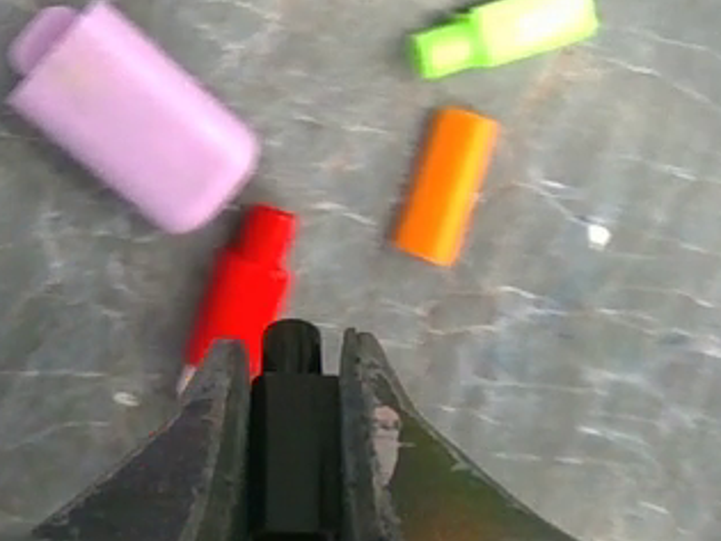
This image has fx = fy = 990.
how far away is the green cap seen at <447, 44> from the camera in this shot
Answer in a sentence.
The estimated depth of the green cap seen at <447, 44> from the camera is 18.9 cm.
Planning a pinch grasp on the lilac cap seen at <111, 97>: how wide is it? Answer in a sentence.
From the image, the width of the lilac cap seen at <111, 97> is estimated at 2.3 cm.
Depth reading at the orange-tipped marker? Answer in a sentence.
The orange-tipped marker sits 19.5 cm from the camera.
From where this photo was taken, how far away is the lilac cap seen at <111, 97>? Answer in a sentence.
Along the camera's viewing axis, the lilac cap seen at <111, 97> is 16.7 cm out.
